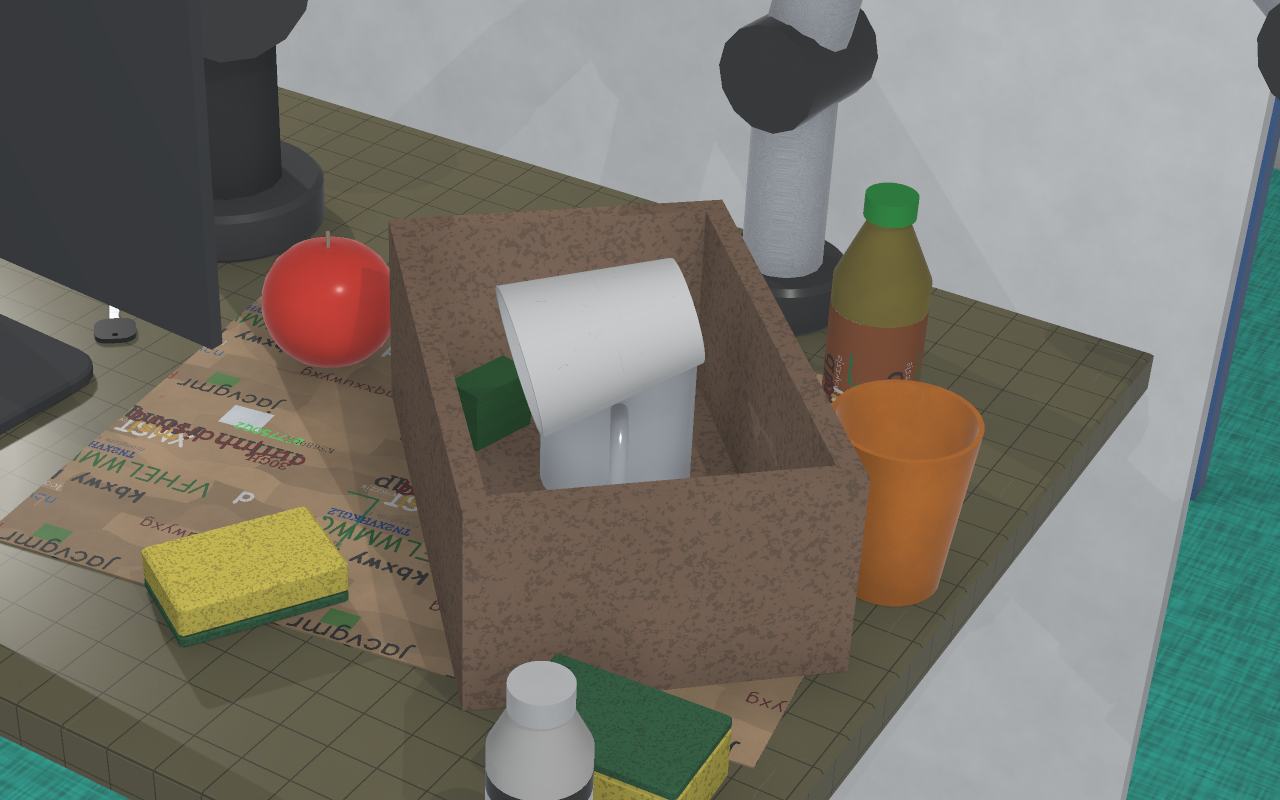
Find out if the block seen at (493, 402) is farther than 200cm from the camera
Write 1 for yes and 0 for no. 0
So how far away from us is the bottle seen at (540, 739) in this picture? (in cm) Digits only. 94
Depth reading at the point at (705, 458)? (in cm) Digits only. 130
What's the z-distance of the point at (260, 336) from the camera? (in cm) Digits only. 140
Distance, the cup seen at (909, 487) to the bottle seen at (540, 739)? (in cm) Digits only. 28
How much distance separates the camera from the cup seen at (909, 487)? (in cm) Digits only. 113
